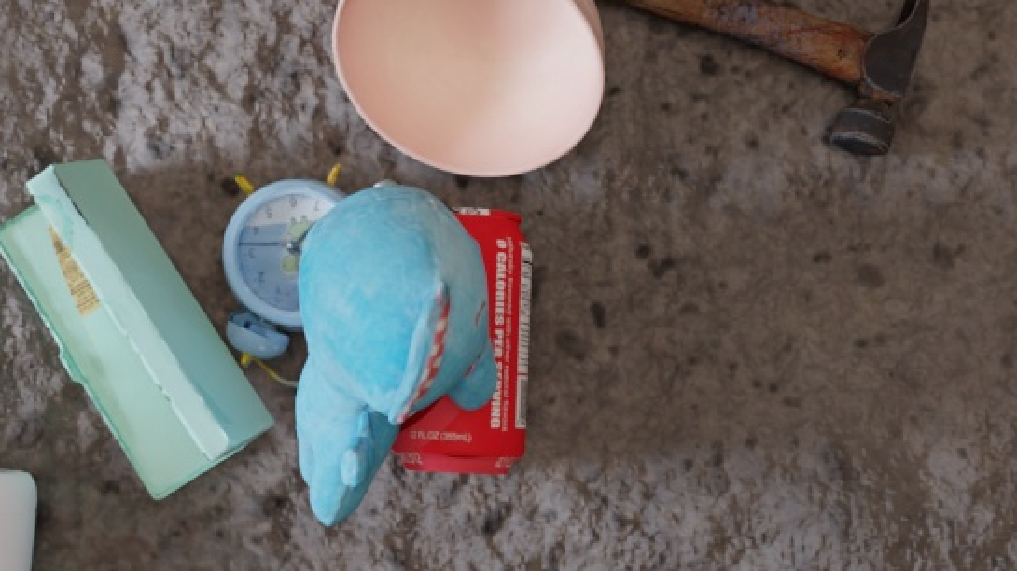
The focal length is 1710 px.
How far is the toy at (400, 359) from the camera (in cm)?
86.8
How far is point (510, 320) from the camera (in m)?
0.91
